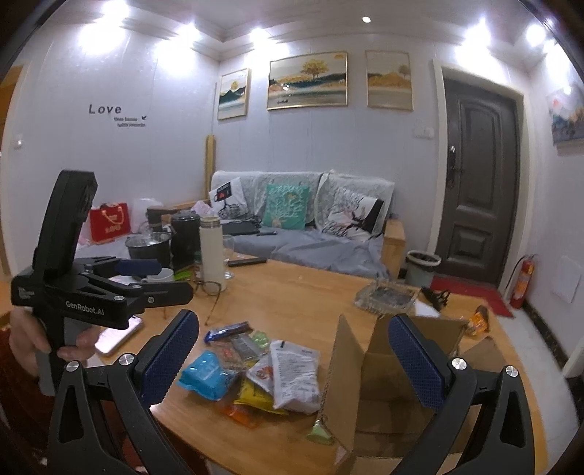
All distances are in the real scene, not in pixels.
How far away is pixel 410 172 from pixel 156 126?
2.303 m

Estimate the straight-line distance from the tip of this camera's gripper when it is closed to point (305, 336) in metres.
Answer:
0.373

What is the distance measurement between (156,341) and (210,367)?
11.14 inches

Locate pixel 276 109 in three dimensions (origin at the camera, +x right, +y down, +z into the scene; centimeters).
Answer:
(-14.1, -135.9, 188.4)

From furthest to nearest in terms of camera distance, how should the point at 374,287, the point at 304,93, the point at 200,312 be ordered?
the point at 304,93
the point at 374,287
the point at 200,312

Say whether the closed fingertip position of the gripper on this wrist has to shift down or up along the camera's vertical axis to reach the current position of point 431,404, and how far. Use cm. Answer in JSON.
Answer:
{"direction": "down", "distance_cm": 2.7}

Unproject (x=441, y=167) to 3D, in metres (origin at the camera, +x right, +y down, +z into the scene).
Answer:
(1.228, -0.668, 1.451)

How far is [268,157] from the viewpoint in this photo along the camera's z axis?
2060mm

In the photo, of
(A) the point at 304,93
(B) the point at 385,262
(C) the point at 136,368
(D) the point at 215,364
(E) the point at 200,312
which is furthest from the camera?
(A) the point at 304,93

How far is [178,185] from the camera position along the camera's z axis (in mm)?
2045

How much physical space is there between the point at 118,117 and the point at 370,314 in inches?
85.93

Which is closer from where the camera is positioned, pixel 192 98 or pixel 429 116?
pixel 429 116

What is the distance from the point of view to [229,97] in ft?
6.665

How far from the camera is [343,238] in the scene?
161.9cm

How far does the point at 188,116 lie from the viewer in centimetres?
189.6

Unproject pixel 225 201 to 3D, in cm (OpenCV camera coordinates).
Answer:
(-63.6, -45.9, 208.9)

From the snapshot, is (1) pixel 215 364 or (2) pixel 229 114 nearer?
(1) pixel 215 364

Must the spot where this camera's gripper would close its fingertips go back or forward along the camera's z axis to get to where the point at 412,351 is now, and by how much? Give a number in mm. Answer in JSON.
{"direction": "back", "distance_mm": 44}

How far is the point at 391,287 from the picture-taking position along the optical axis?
0.633 m

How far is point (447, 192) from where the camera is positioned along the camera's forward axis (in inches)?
64.53

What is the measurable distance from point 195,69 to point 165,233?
2.271 m

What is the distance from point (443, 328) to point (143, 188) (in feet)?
7.221

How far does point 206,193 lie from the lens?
2412 mm

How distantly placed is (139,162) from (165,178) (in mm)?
345

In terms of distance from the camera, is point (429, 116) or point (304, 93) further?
point (304, 93)

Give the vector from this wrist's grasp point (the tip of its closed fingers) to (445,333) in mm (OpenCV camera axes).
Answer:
(201, 74, 99)

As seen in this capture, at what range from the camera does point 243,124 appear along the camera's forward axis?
6.797 feet
